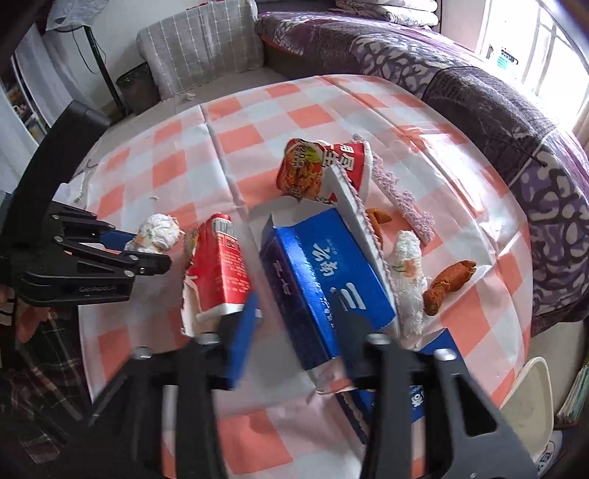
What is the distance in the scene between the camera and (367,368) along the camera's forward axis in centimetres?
6.6

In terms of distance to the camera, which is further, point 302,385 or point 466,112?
point 466,112

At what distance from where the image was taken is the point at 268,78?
3.204 feet

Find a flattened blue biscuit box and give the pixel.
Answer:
[416,402]

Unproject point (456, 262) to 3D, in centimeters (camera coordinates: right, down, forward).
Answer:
(16.5, 2.2, 18.8)

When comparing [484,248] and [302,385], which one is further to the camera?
[484,248]

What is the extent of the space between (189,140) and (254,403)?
0.350 m

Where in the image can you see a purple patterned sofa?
(497,122)

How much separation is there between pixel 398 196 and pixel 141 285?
283 mm

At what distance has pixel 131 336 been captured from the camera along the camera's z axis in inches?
6.68

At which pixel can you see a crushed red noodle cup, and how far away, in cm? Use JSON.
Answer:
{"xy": [320, 166], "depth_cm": 20.0}

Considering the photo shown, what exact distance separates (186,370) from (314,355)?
0.105 meters

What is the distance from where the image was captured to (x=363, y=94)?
0.333 m

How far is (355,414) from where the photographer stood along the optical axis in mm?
130

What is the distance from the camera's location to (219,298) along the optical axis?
14.2cm

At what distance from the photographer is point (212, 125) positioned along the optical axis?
315 millimetres

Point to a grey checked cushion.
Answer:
(206, 52)

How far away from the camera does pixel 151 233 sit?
0.165m

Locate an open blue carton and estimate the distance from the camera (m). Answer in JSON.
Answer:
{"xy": [324, 269], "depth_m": 0.163}

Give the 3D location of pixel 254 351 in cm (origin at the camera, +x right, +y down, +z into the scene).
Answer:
(-3.2, 8.9, 16.6)

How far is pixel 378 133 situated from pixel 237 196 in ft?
0.685

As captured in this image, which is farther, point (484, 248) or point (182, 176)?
point (182, 176)

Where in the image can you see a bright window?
(534, 55)
